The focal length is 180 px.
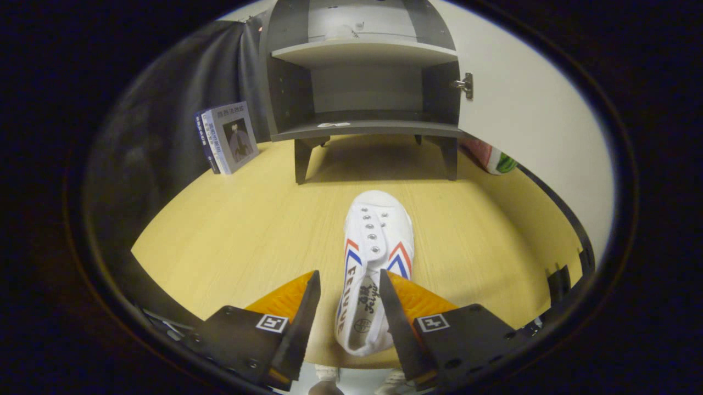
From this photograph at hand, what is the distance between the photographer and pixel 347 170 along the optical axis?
0.379 meters

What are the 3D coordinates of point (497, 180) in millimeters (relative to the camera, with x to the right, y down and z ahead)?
(347, -69, 342)

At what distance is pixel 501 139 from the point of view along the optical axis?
15.3 centimetres

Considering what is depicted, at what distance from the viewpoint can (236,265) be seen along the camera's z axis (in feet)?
0.636

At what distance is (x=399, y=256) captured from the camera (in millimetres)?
165

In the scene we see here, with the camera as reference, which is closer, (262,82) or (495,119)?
(495,119)

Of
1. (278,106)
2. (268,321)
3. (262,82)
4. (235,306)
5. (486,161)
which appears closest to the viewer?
(268,321)

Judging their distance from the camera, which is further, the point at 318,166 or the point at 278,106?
the point at 318,166

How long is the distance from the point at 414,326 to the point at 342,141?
55.0 cm

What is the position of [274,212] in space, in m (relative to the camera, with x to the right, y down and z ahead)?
(-0.138, 0.015, 0.280)

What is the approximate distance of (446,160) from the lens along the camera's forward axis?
318 millimetres

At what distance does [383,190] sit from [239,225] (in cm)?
26.1

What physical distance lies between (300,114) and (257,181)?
0.666 feet

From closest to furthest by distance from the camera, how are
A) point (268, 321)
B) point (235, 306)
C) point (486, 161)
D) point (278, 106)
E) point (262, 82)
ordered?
point (268, 321), point (235, 306), point (262, 82), point (278, 106), point (486, 161)

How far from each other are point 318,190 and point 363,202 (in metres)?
0.129

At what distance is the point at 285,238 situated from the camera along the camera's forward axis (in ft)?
0.777

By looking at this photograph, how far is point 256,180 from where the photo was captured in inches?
14.94

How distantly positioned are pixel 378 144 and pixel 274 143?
41.3 centimetres

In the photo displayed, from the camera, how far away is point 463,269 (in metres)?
0.180

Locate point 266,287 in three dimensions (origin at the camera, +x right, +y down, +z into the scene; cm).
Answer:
(-10.8, 11.5, 17.5)

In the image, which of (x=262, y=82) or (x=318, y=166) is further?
(x=318, y=166)

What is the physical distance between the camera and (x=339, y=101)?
446mm

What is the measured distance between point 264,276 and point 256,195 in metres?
0.205
